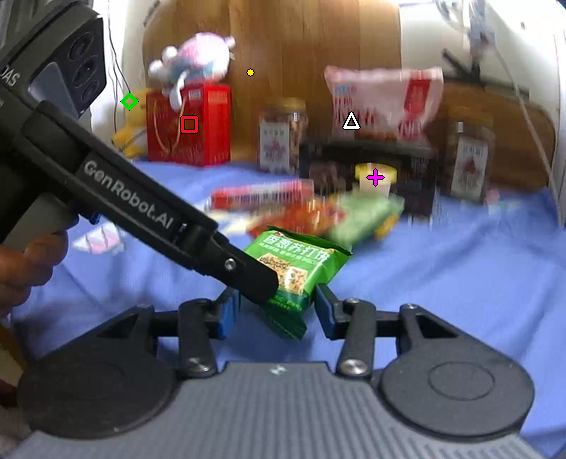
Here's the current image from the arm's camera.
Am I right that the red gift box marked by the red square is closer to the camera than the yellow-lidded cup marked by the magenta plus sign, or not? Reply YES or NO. NO
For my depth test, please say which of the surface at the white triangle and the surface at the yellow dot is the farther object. the surface at the yellow dot
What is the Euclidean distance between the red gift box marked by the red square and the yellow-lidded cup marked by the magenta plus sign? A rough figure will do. 44 cm
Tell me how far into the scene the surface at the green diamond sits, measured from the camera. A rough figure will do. 60 cm
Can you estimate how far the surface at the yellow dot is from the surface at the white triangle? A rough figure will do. 29 cm
